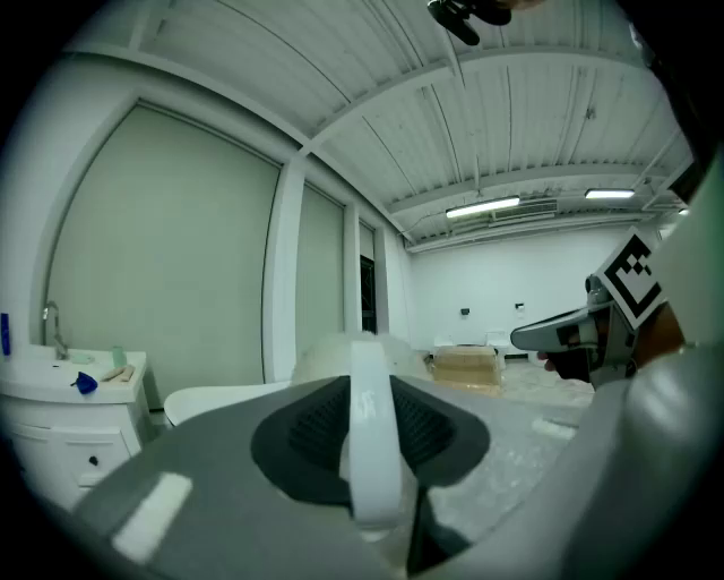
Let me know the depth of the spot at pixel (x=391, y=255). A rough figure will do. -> About 292 centimetres.
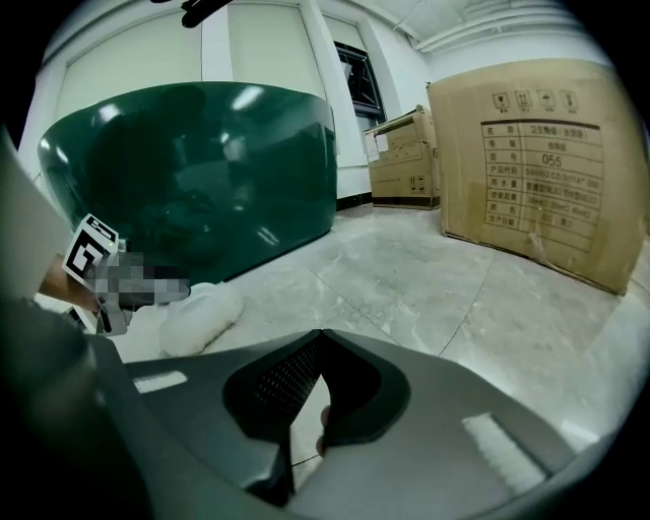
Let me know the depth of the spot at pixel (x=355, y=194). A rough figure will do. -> About 119 centimetres.
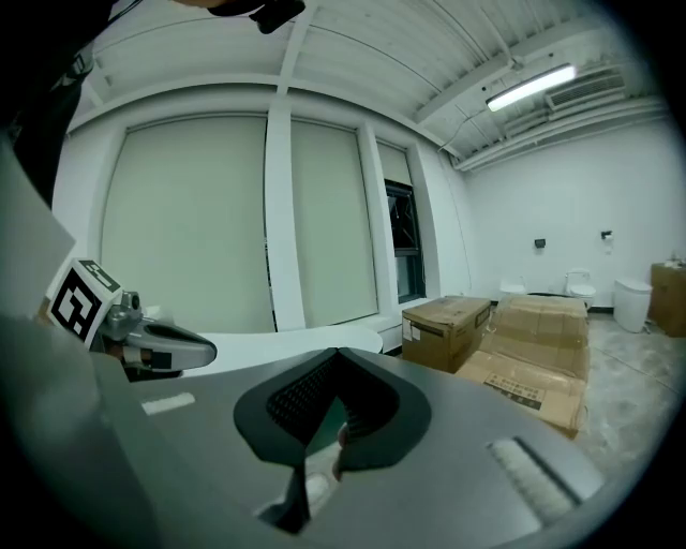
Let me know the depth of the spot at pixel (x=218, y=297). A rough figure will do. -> About 100 centimetres.
